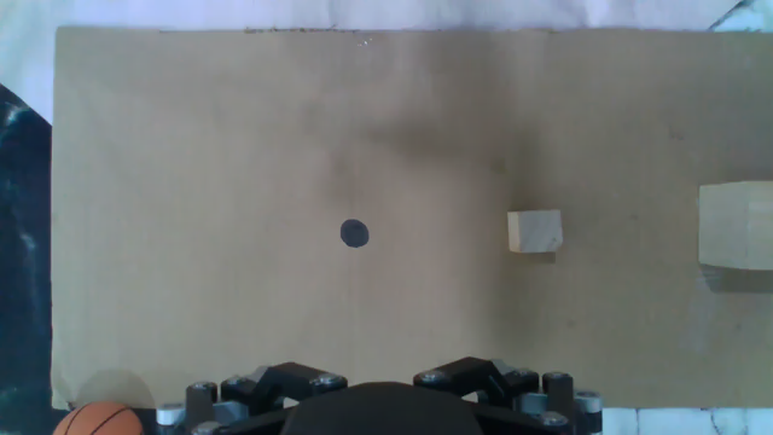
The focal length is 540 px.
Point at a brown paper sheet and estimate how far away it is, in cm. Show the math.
Pixel: (239, 139)
Edge pixels: (53, 218), (697, 218)
Size in pixels = 697 - 53 = 644 px
Physical size ≈ 49.4 cm
Depth = focal length × physical size / size in pixels = 540 × 49.4 / 644 = 41.4 cm
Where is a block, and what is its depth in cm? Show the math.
Pixel: (535, 230)
Edge pixels: (508, 233), (561, 230)
Size in pixels = √((561 - 508)² + (233 - 230)²) = 53 px
Physical size ≈ 3.8 cm
Depth = focal length × physical size / size in pixels = 540 × 3.8 / 53 = 38.7 cm
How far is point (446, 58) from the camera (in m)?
0.42
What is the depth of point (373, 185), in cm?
42.1
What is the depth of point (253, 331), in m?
0.42
